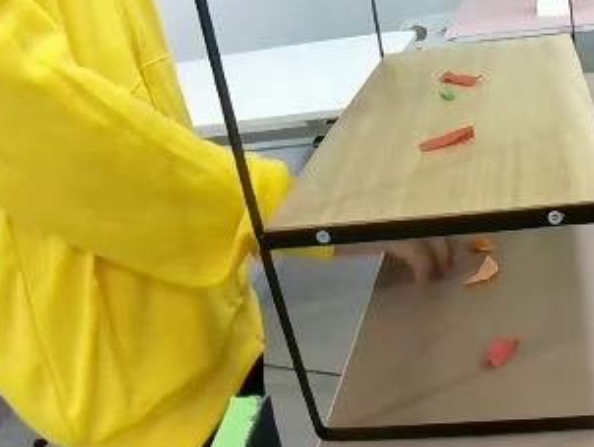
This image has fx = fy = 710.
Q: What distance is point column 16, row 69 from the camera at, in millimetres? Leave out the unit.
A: 379
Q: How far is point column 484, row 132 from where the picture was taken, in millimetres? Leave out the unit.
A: 462
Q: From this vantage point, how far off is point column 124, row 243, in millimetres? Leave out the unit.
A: 459
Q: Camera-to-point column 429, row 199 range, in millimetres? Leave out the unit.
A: 392
